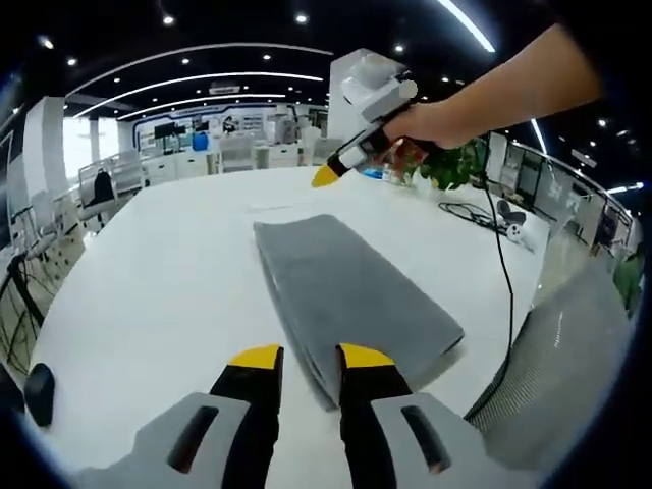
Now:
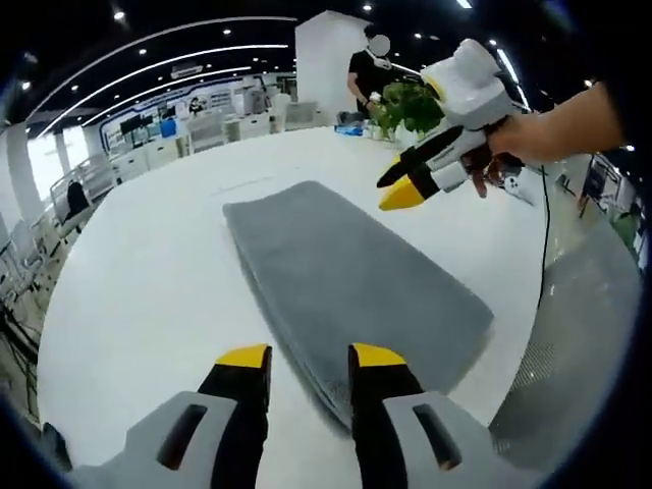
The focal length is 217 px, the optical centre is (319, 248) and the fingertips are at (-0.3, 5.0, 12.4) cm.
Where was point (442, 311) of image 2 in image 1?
[419, 325]
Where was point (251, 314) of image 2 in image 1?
[267, 315]
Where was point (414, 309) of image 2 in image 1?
[395, 320]
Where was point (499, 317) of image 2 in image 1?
[471, 336]
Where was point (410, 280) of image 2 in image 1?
[396, 299]
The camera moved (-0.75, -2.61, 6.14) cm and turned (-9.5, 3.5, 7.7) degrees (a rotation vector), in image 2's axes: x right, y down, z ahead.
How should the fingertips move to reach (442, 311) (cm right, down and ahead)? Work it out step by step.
In image 1: (419, 325)
Lens distortion: noticeable, but triangulation still works here
Without the rotation = (419, 325) rotated by (9.5, -3.5, -7.7) degrees = (406, 273)
Shift in y = 273 - 311 = -38 px
Pixels from centre = 273 - 248 = 25 px
Depth = (focal length * move down - pixels from centre * move ahead) / shift = (217 * (-2.61) - 25 * 6.14) / (-38) = (-566.37 - 153.5) / (-38) = -719.87 / (-38) = 18.9 cm
Right of the camera: about 12.6 cm
Down from the camera: about 6.5 cm
From the fingertips = (right, down, depth) - fingertips = (12.6, 6.5, 18.9) - (-0.3, 5.0, 12.4) = (12.9, 1.5, 6.5) cm
Between the fingers? no
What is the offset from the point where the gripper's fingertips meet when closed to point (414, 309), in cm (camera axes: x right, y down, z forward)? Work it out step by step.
In image 1: (395, 320)
Lens distortion: small
Without the rotation = (395, 320) rotated by (9.5, -3.5, -7.7) degrees = (384, 272)
Shift in y = 272 - 309 = -37 px
Pixels from centre = 272 - 248 = 24 px
Depth = (focal length * move down - pixels from centre * move ahead) / shift = (217 * (-2.61) - 24 * 6.14) / (-37) = (-566.37 - 147.36) / (-37) = -713.73 / (-37) = 19.3 cm
Right of the camera: about 9.3 cm
Down from the camera: about 6.0 cm
From the fingertips = (right, down, depth) - fingertips = (9.3, 6.0, 19.3) - (-0.3, 5.0, 12.4) = (9.6, 1.0, 6.9) cm
Between the fingers? no
